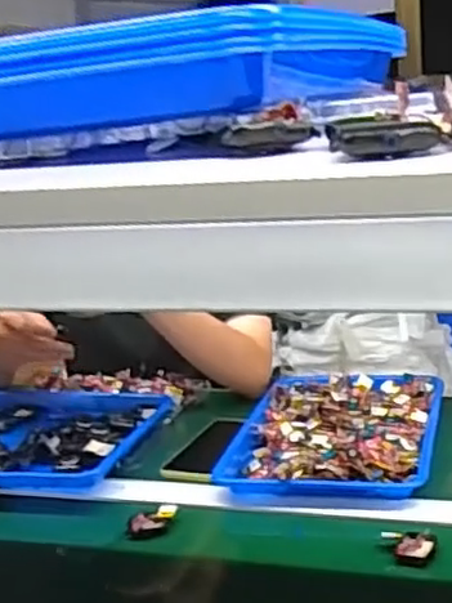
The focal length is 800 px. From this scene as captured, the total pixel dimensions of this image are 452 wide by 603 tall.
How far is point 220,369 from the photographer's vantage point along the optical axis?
1.105 m

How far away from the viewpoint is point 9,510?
3.083ft

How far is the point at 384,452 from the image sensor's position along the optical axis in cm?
85.7

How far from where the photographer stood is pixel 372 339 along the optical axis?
1628 millimetres

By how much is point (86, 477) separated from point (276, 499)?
0.223 meters

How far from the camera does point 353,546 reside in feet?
2.502

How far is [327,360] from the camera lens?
166.3 cm

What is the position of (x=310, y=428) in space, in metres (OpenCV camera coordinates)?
(0.104, 0.157, 0.968)

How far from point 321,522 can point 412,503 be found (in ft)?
0.324

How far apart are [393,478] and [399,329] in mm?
819

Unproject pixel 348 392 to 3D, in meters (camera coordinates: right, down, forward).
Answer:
(0.162, 0.122, 1.048)

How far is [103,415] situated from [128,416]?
3.4 cm

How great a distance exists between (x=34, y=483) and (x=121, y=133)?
601 mm

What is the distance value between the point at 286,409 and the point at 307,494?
0.201 metres

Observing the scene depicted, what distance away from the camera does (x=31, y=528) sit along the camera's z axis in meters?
0.916

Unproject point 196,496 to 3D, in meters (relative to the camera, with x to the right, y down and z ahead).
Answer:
(-0.033, 0.217, 0.876)

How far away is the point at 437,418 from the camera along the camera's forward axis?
95.8 centimetres

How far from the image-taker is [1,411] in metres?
1.136
